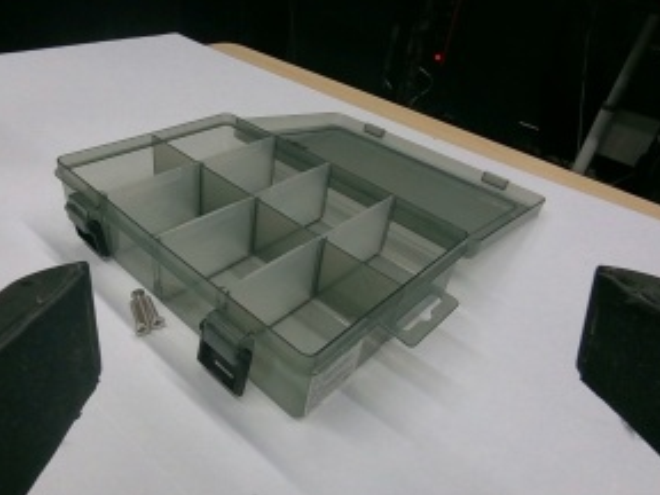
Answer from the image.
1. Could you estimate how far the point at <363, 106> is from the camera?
It's 538 mm away.
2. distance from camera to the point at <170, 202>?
It's roughly 284 mm from the lens.
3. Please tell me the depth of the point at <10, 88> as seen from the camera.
The point at <10, 88> sits about 437 mm away.
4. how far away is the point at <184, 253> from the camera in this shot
Its depth is about 242 mm.
